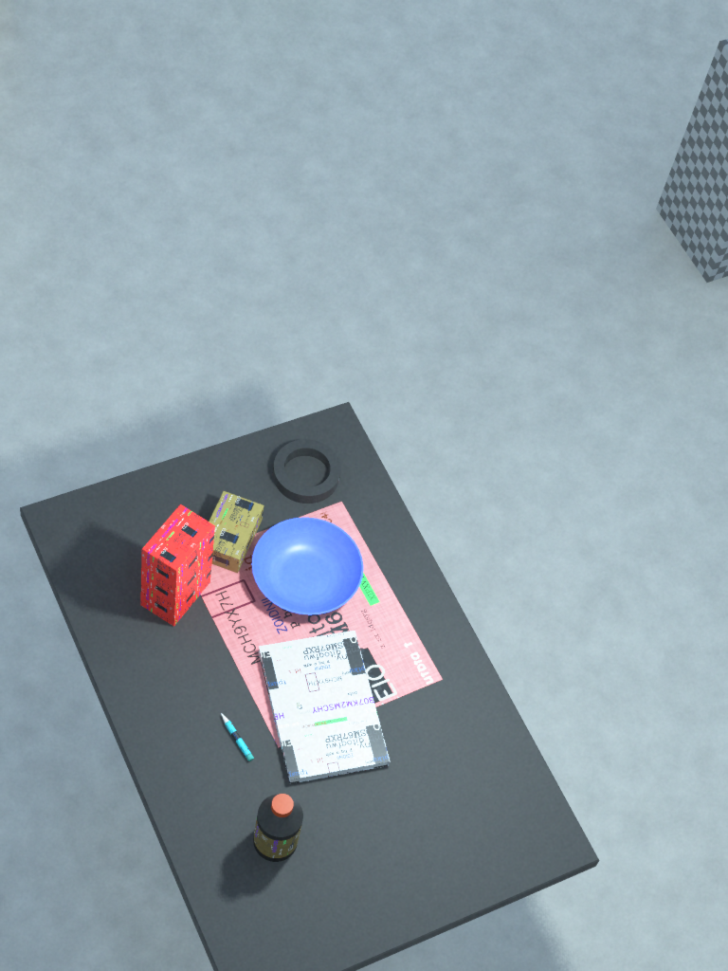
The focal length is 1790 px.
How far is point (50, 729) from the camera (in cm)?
332.7
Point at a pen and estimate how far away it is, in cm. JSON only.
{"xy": [238, 739], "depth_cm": 266.3}
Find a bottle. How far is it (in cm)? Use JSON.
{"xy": [278, 827], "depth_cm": 249.0}
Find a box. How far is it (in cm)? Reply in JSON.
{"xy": [234, 529], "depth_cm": 281.3}
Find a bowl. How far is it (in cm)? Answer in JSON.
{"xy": [307, 565], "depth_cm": 284.1}
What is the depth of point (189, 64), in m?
4.278
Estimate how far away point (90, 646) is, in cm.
272.7
